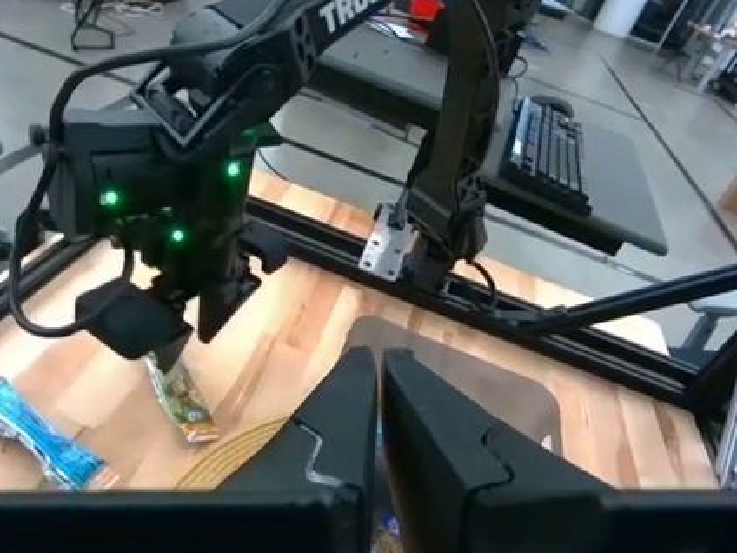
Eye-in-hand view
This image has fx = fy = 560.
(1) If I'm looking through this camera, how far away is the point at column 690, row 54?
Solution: The point at column 690, row 54 sits about 5.93 metres away.
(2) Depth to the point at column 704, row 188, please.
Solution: Around 4.15 metres.
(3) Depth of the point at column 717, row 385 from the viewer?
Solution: Looks like 0.69 metres.
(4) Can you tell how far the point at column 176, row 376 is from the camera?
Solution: Its depth is about 0.47 metres.
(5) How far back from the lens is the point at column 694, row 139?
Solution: The camera is 5.08 metres from the point at column 694, row 139.
